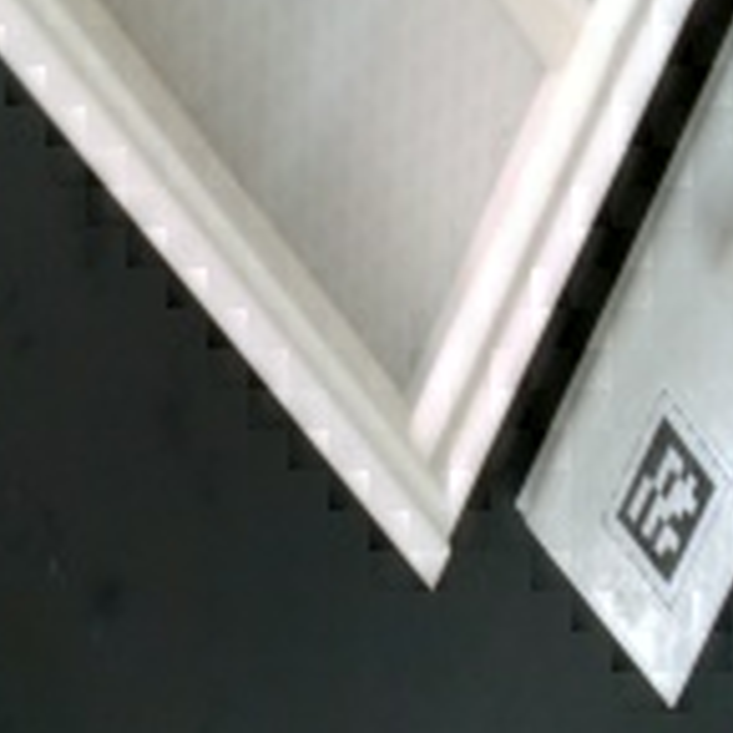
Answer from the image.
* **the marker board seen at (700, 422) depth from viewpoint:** 22.1 cm
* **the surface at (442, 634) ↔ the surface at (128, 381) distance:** 9.8 cm
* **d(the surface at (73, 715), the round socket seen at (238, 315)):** round socket not found
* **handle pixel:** not found
